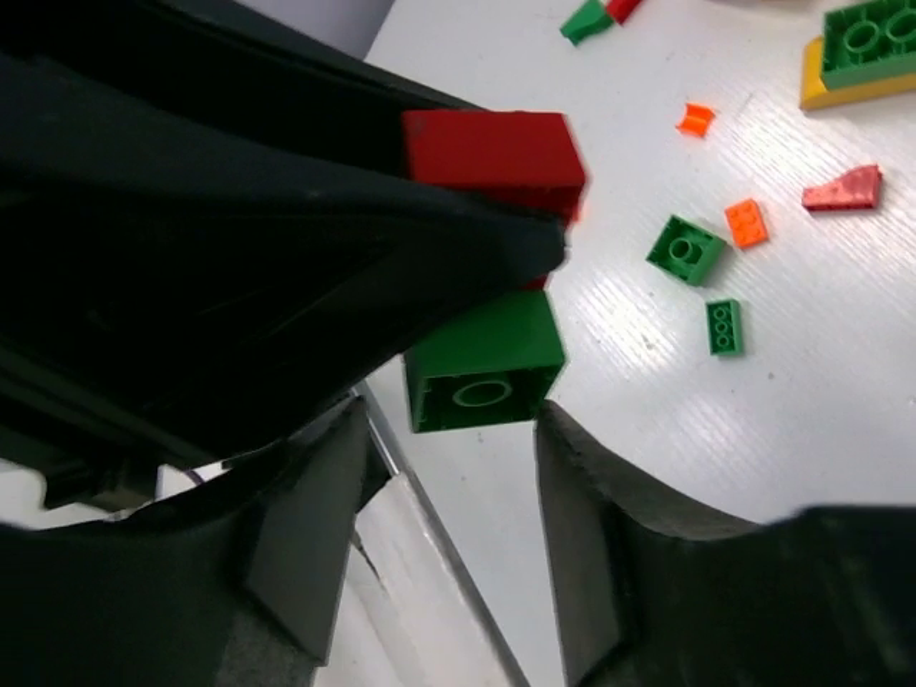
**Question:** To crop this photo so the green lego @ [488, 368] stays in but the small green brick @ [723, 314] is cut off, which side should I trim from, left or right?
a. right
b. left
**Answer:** a

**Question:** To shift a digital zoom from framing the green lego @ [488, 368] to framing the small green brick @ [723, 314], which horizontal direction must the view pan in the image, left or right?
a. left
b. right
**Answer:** b

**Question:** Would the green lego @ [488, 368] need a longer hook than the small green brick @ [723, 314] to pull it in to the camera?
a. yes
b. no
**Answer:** b

